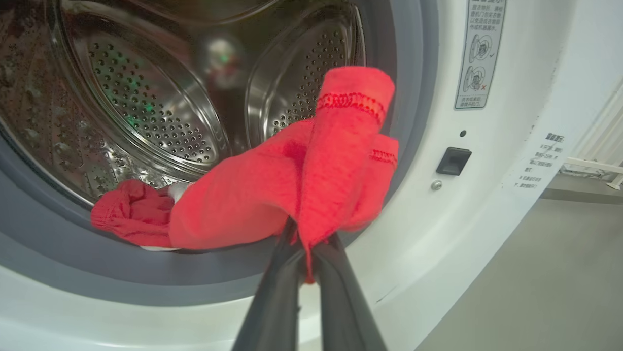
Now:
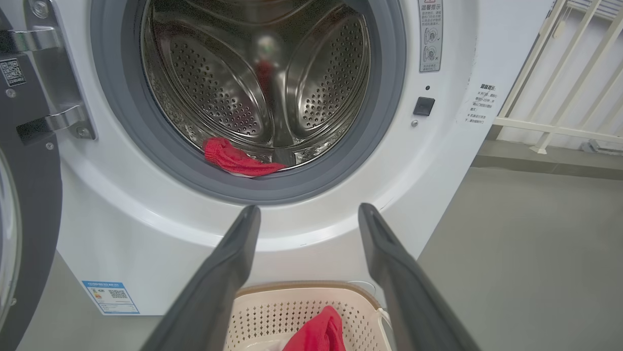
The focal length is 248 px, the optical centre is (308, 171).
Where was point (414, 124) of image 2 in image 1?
[435, 186]
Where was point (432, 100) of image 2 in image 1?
[467, 153]
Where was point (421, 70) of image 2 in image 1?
[457, 106]
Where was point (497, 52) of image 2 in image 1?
[580, 84]
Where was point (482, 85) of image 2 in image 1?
[548, 135]
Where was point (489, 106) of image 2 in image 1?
[549, 165]
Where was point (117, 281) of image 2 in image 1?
out of view
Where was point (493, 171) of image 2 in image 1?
hidden
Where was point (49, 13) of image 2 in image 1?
out of view
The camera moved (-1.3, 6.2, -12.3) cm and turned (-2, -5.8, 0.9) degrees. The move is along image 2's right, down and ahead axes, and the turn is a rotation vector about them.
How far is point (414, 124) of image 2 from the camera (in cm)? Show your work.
Same point in image 1: (435, 186)
Lens distortion: small
Corrected for the turn = (435, 186) rotated by (2, 5.8, -0.9) degrees = (468, 176)
Shift in x = 468 - 414 = 54 px
Pixels from centre = 468 - 308 = 160 px
Depth = (focal length * move right - pixels from centre * move ahead) / shift = (248 * (-1.3) - 160 * (-12.3)) / 54 = (-322.4 - (-1968)) / 54 = 1645.6 / 54 = 30.5 cm
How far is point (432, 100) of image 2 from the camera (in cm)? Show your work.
Same point in image 1: (467, 153)
Lens distortion: small
Corrected for the turn = (467, 153) rotated by (2, 5.8, -0.9) degrees = (505, 140)
Shift in x = 505 - 432 = 73 px
Pixels from centre = 505 - 308 = 197 px
Depth = (focal length * move right - pixels from centre * move ahead) / shift = (248 * (-1.3) - 197 * (-12.3)) / 73 = (-322.4 - (-2423.1)) / 73 = 2100.7 / 73 = 28.8 cm
